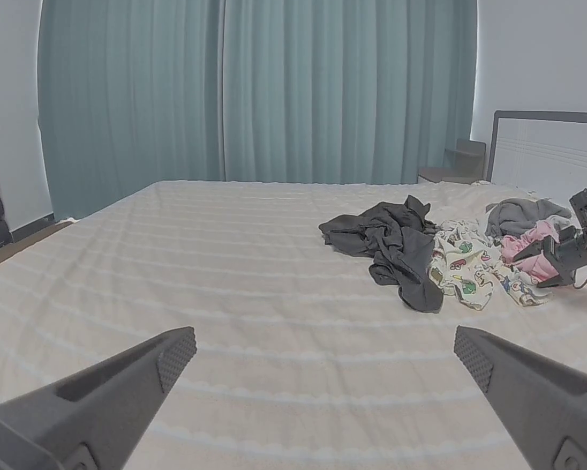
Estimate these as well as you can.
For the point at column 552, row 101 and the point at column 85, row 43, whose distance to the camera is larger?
the point at column 85, row 43
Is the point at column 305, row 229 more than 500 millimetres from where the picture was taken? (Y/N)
Y
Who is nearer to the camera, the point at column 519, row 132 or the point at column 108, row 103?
the point at column 519, row 132
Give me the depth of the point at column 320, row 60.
1468 millimetres
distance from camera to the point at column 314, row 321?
491 millimetres
